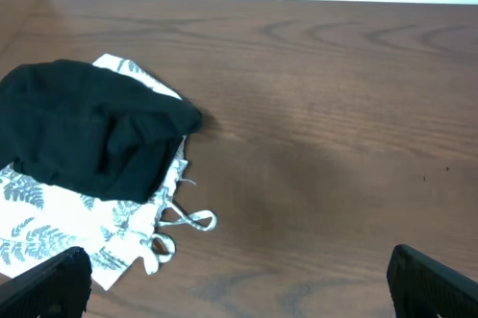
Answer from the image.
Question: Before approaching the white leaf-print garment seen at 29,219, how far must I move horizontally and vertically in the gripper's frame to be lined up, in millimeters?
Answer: 239 millimeters left, then 159 millimeters down

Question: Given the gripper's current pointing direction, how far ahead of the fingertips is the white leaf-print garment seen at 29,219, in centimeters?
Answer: 21.9 centimeters

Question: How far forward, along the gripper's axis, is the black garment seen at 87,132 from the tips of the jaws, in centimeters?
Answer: 24.0 centimeters

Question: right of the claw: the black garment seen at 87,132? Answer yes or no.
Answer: no

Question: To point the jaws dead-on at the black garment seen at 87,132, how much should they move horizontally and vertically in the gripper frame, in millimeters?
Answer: 158 millimeters left, then 56 millimeters down

